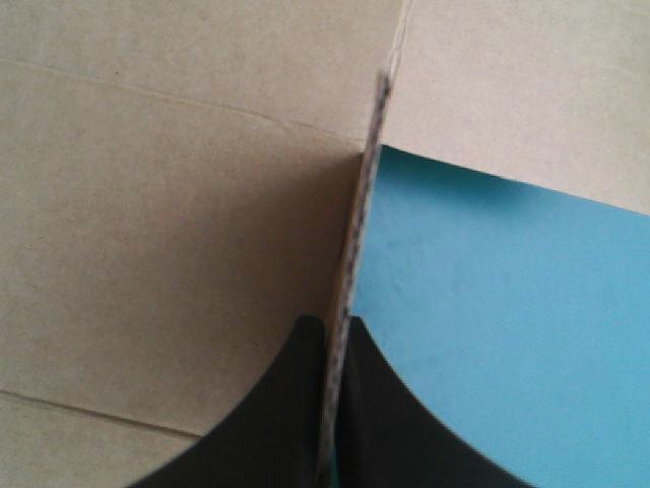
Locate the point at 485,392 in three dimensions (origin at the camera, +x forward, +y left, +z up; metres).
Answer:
(0.210, -0.067, -0.072)

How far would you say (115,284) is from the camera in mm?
183

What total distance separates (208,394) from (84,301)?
5.7 cm

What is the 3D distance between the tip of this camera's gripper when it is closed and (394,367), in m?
0.089

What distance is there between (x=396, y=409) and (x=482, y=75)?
0.169 metres

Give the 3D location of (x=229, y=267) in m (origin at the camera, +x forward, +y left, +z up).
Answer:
(0.191, 0.036, -0.018)

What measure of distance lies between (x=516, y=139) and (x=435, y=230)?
54 millimetres

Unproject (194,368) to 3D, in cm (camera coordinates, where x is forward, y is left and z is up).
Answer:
(18.9, 4.9, -5.6)

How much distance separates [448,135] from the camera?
0.685 feet

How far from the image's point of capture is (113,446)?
184mm

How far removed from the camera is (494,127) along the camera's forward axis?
213 mm

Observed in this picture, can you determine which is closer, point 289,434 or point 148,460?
point 289,434

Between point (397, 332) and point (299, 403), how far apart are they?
12.8 cm

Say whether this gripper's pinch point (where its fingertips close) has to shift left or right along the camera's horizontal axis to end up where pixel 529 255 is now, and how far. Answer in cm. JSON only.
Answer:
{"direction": "right", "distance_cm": 8.5}

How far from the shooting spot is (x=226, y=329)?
0.191 meters

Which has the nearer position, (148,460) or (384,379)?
(384,379)

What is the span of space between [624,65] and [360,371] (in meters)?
0.207

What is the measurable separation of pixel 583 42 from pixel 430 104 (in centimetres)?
7.7

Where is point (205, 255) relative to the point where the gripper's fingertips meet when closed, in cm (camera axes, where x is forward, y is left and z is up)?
(6.7, 4.6, 1.9)

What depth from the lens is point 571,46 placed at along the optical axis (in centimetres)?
22.0

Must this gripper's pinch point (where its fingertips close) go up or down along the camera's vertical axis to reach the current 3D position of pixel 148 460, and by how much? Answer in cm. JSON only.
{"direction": "down", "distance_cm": 5.6}

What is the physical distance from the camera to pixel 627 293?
22.0 cm

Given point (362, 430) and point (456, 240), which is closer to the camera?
point (362, 430)

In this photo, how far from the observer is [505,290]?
0.211 metres

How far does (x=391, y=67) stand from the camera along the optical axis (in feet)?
0.668
